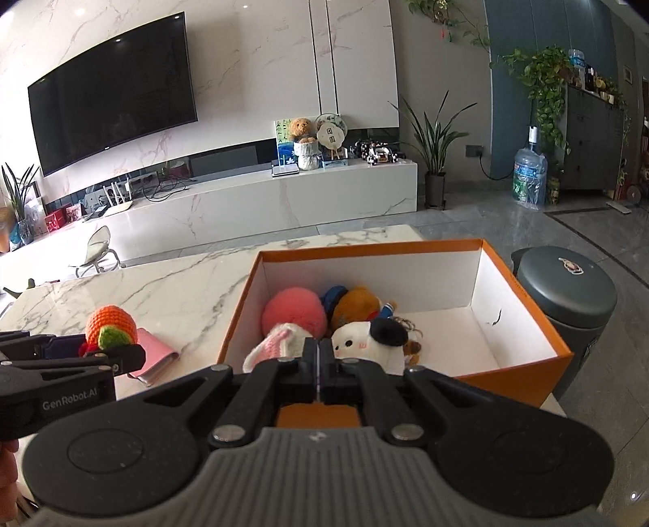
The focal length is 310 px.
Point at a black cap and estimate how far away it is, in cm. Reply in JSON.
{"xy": [553, 280], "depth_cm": 44.0}
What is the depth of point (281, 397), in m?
0.087
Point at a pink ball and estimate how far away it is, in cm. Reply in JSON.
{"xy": [294, 314], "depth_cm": 33.6}
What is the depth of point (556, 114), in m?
1.499
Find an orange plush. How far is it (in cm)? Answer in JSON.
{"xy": [357, 306], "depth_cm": 35.1}
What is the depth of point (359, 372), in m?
0.088
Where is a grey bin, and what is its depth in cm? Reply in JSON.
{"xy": [568, 300], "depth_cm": 39.9}
